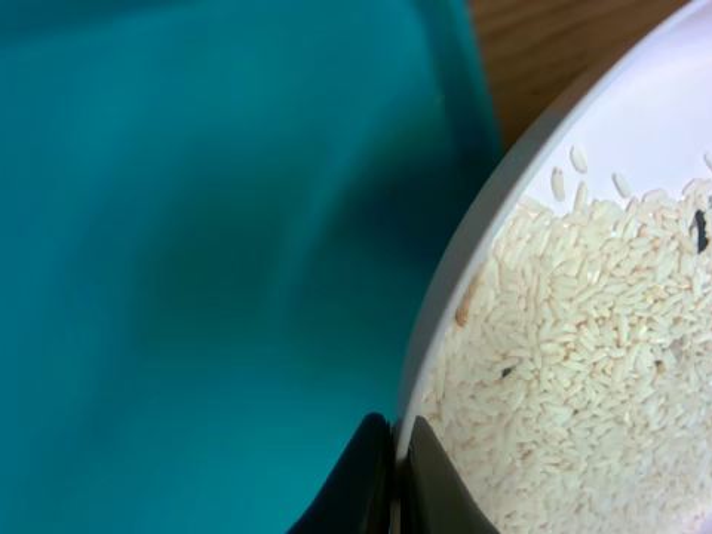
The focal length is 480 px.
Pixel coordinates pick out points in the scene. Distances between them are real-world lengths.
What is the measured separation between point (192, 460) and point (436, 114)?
0.614ft

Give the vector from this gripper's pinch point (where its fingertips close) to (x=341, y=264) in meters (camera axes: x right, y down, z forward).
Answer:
(-0.013, -0.035, 0.121)

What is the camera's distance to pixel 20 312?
0.188m

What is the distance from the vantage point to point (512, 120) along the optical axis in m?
0.224

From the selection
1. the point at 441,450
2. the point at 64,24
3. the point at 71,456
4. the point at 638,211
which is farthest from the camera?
the point at 71,456

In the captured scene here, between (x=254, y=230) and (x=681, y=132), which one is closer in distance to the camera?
(x=681, y=132)

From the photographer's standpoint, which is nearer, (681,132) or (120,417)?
(681,132)

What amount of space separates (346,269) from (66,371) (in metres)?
0.118

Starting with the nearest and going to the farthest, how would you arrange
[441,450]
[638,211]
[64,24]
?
[441,450], [638,211], [64,24]

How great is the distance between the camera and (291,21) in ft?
0.619

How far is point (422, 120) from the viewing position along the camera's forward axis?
8.28 inches

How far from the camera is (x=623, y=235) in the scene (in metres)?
0.098

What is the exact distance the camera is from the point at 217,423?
0.712 ft

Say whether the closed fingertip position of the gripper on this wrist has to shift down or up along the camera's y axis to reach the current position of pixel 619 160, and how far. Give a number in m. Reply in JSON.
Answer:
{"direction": "up", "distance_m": 0.056}

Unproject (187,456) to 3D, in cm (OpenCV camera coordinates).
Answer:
(-7.3, 8.3, 21.7)

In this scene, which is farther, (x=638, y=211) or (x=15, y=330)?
(x=15, y=330)

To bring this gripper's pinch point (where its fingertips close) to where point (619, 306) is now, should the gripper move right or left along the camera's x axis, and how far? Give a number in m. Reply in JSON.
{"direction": "right", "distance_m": 0.051}

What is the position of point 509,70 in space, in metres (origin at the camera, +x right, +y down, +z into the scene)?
(0.072, -0.091, 0.218)

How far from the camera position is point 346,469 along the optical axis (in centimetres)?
7.0

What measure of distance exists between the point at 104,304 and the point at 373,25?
0.155 metres

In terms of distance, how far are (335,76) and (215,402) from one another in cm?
14.8

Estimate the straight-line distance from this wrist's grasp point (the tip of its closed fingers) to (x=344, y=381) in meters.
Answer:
0.136

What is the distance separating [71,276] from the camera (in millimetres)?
190

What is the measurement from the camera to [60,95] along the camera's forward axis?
17.6 centimetres

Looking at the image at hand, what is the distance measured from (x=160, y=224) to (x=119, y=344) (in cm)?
5.1

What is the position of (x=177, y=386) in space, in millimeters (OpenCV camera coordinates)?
(-75, 50, 209)
